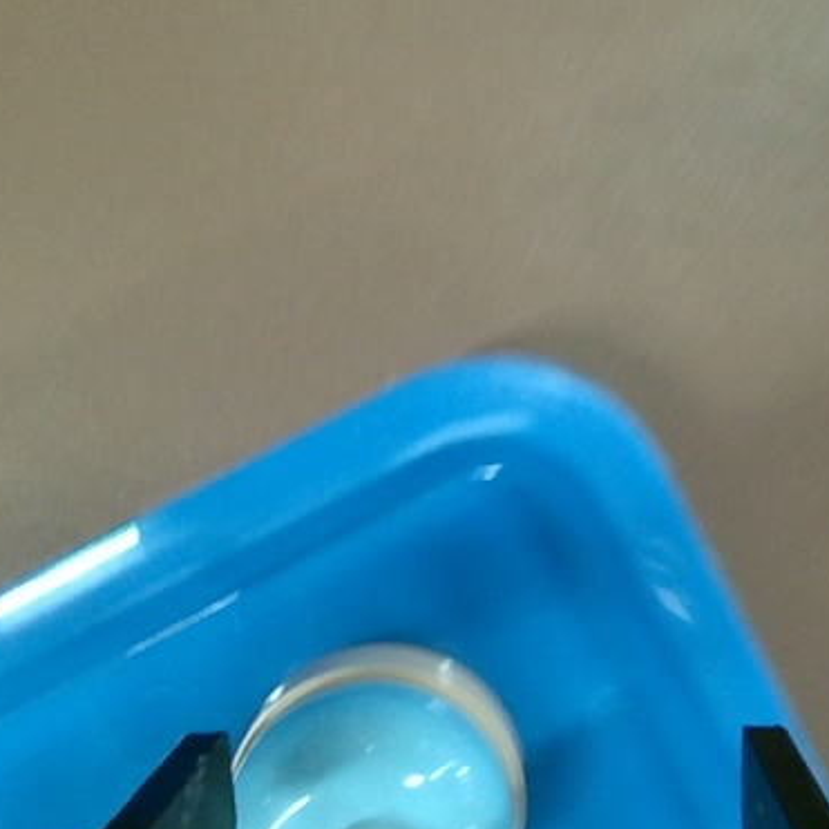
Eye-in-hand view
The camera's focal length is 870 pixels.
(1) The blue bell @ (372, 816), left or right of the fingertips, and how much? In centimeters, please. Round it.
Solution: left: 2 cm
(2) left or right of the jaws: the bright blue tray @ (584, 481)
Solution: right
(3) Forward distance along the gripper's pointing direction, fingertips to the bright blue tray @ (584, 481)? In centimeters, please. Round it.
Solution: approx. 1 cm
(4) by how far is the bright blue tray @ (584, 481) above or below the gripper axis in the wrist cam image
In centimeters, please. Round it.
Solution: up: 5 cm
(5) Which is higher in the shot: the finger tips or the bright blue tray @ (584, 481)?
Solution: the bright blue tray @ (584, 481)
